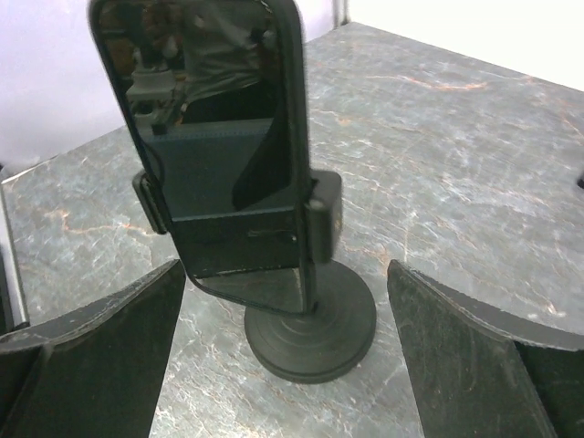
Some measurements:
what sideways move puts the gripper in line with the black round-base phone stand at (x=315, y=347), in cm? -> 2.1 to the right
How far does the TCP still need to travel forward to reach the level of the black round-base phone stand at (x=315, y=347), in cm? -> 2.3
